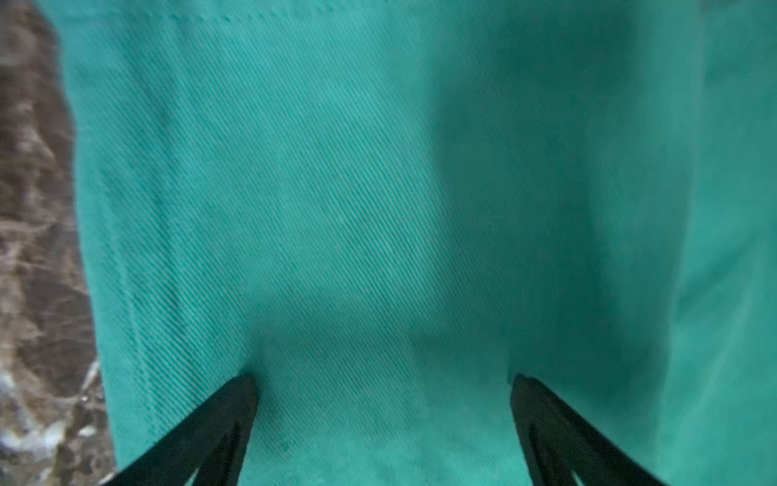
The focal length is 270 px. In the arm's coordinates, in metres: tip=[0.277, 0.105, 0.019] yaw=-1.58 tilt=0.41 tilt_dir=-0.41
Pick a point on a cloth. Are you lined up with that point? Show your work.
Cloth: at (398, 201)
Going straight down, the gripper lands at: (381, 382)
Offset right in the picture: about 0.005 m
Offset up in the picture: about 0.062 m
Picture right, in the arm's axes = (cos(yaw), sin(yaw)) = (cos(-1.58), sin(-1.58)) = (-0.009, -1.000)
Picture up, in the arm's axes = (-sin(yaw), cos(yaw)) = (1.000, -0.009)
Move = offset right * picture right + offset up * picture up = 0.005 * (-0.009, -1.000) + 0.062 * (1.000, -0.009) = (0.062, -0.006) m
Goal = tip + move = (0.277, 0.105) + (0.062, -0.006) = (0.339, 0.099) m
Length of the move = sqrt(0.062^2 + (-0.006)^2) = 0.062 m
Lined up (within 0.02 m)? 0.062 >= 0.02, so no
